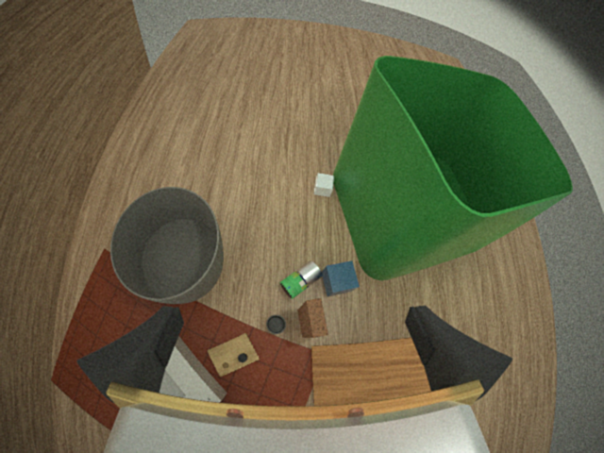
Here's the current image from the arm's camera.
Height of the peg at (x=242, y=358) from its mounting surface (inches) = 0.7 inches
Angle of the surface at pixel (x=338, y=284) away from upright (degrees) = 90°
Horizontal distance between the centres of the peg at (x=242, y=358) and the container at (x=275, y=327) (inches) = 2.9 inches
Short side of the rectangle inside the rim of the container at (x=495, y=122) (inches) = 9.6 inches
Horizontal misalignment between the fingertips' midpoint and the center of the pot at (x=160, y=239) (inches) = 7.9 inches
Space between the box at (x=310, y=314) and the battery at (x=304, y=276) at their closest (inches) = 0.7 inches
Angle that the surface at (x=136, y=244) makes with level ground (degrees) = 83°
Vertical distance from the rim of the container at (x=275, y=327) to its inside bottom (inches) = 0.6 inches
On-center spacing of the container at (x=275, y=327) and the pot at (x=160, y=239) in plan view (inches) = 7.6 inches
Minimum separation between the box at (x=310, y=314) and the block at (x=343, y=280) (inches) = 1.4 inches
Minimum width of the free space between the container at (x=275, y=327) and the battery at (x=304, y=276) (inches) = 1.3 inches
